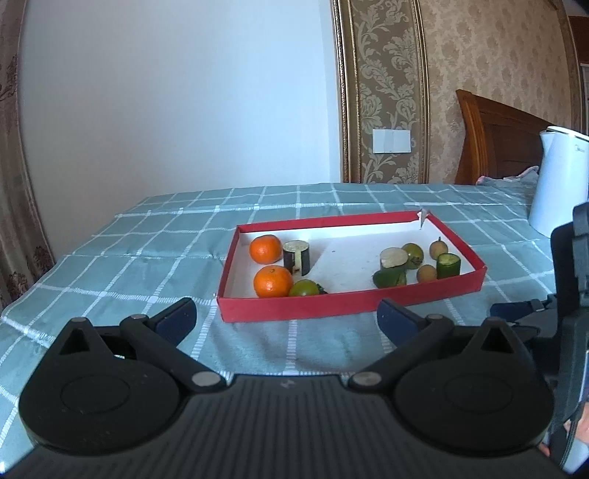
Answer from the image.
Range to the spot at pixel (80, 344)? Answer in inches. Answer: Measured from the camera, the spot at pixel (80, 344) is 2.8 inches away.
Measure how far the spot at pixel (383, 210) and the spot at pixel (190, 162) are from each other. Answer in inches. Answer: The segment joining the spot at pixel (383, 210) and the spot at pixel (190, 162) has a length of 26.1 inches.
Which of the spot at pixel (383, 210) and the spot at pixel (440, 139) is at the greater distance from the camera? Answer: Measured from the camera, the farther of the spot at pixel (383, 210) and the spot at pixel (440, 139) is the spot at pixel (440, 139).
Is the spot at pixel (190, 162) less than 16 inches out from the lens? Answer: no
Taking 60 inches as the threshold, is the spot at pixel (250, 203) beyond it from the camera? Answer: no
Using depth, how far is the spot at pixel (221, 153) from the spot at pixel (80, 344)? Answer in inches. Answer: Measured in 3D, the distance from the spot at pixel (221, 153) to the spot at pixel (80, 344) is 35.3 inches.
